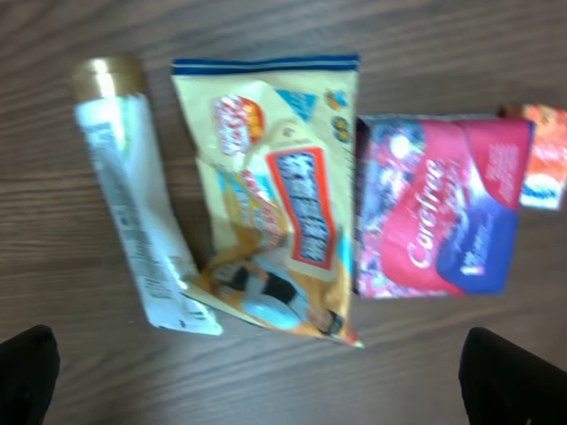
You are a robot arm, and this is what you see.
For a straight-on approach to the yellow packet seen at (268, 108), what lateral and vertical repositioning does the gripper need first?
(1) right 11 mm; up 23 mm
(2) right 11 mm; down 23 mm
(1) right 11 mm; up 23 mm
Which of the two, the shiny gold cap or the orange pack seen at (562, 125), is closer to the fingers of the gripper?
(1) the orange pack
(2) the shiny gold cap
(2) the shiny gold cap
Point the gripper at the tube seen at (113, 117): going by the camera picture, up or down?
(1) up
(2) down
(1) up
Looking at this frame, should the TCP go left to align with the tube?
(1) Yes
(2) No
(1) Yes
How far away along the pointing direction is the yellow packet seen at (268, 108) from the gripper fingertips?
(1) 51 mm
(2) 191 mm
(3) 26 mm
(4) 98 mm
(2) 191 mm
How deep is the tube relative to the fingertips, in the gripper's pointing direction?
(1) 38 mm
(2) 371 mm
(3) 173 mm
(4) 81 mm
(3) 173 mm
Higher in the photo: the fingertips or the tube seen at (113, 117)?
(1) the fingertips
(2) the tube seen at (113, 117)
(2) the tube seen at (113, 117)
